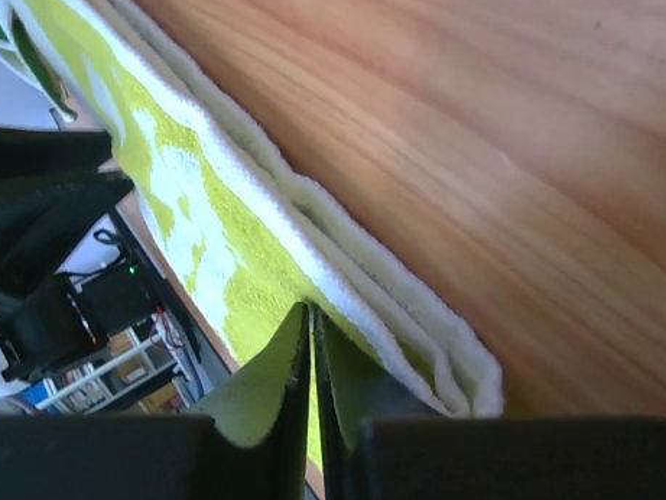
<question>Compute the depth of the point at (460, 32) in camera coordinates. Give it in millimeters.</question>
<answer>64</answer>
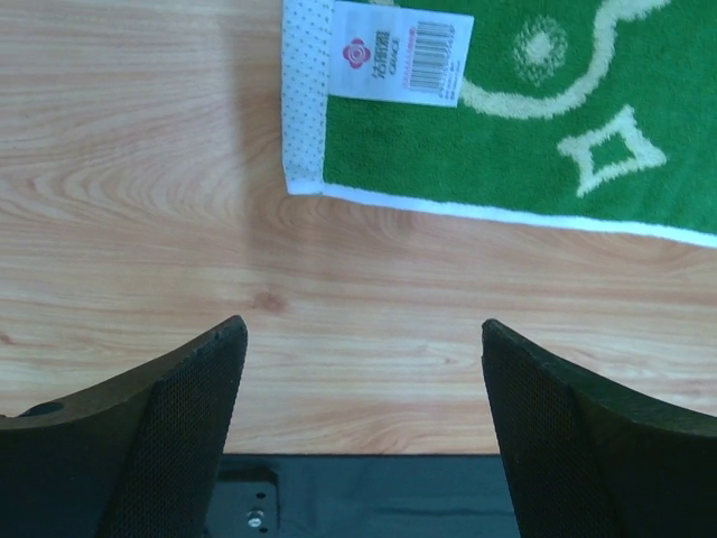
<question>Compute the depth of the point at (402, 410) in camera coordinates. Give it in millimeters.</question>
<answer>257</answer>
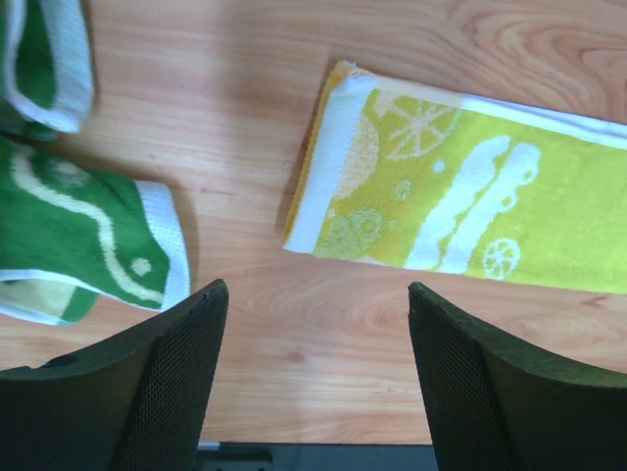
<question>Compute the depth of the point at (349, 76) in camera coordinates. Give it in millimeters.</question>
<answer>202</answer>
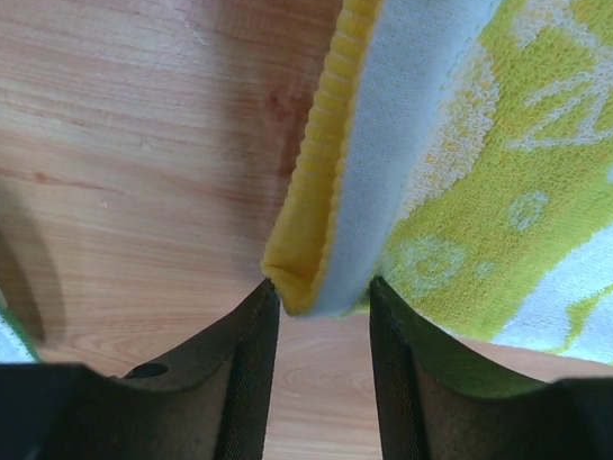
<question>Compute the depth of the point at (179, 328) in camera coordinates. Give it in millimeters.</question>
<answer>170</answer>
